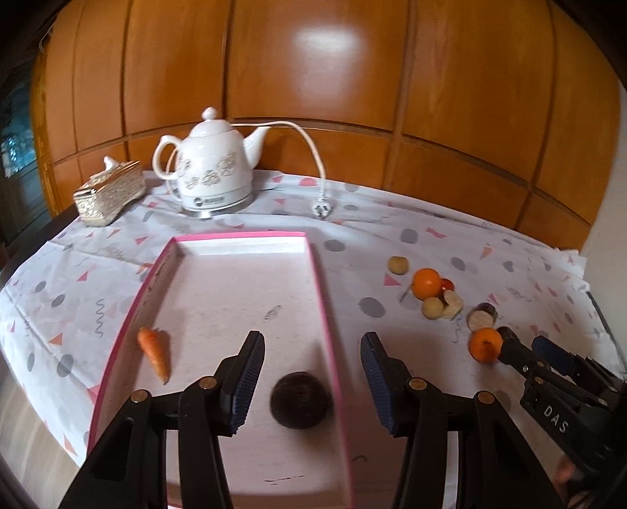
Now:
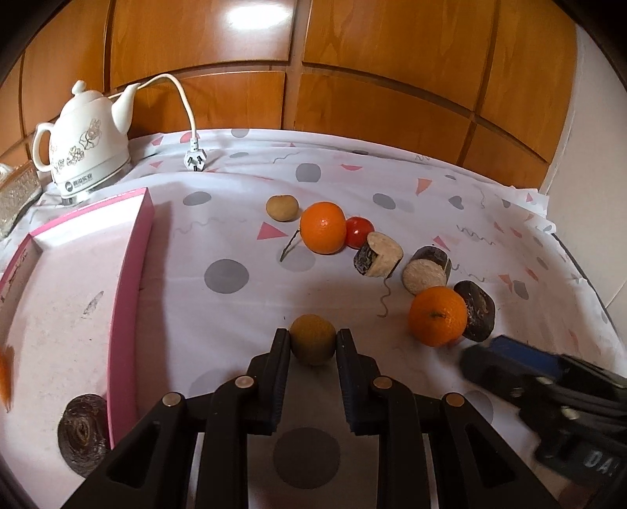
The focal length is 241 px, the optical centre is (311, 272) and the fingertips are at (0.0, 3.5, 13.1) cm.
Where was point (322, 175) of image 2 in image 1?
[418, 240]
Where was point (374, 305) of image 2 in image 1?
[451, 335]
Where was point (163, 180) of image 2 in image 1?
[304, 224]
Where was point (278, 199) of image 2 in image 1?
[397, 259]
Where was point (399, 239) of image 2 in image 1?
[464, 295]
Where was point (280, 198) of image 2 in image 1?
[398, 259]
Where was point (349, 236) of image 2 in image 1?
[439, 291]
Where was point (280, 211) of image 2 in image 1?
[398, 268]
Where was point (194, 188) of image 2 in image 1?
[329, 235]
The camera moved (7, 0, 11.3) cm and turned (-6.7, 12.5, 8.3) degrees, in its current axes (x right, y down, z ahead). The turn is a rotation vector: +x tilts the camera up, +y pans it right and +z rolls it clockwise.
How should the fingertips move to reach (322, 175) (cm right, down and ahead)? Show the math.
Same point in image 1: (418, 240)
Lens distortion: too large to triangulate
Estimated depth ≈ 28.0 cm
Right of the camera ≈ 1.4 cm
Down from the camera ≈ -12.0 cm
Offset = (right, down, depth) - fingertips = (1.4, -12.0, 28.0) - (0.0, 3.5, 13.1) = (1.4, -15.5, 14.9) cm
Would the fingertips close on that exact spot? no
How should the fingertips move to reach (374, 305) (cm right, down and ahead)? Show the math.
Same point in image 1: (451, 335)
Lens distortion: too large to triangulate
Estimated depth ≈ 16.0 cm
Right of the camera ≈ 4.3 cm
Down from the camera ≈ 2.3 cm
Offset = (right, down, depth) - fingertips = (4.3, 2.3, 16.0) - (0.0, 3.5, 13.1) = (4.3, -1.2, 2.9) cm
Would the fingertips close on that exact spot? no
